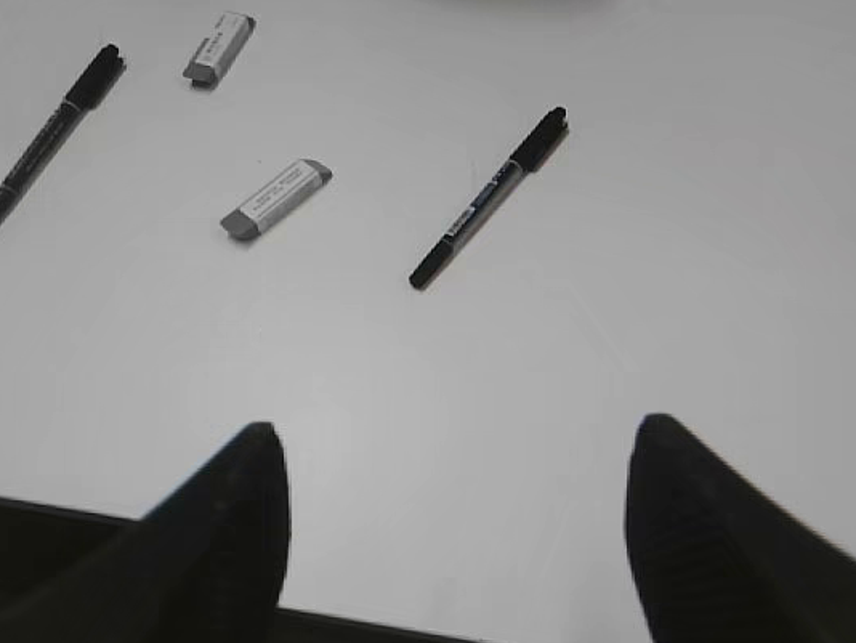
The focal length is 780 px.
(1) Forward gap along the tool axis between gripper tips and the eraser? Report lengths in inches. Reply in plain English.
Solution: Looks like 11.8 inches.
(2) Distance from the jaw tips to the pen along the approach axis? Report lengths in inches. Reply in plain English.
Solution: 11.7 inches.
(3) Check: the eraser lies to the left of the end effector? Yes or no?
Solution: yes
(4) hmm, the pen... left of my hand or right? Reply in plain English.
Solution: Right, judging by the image.
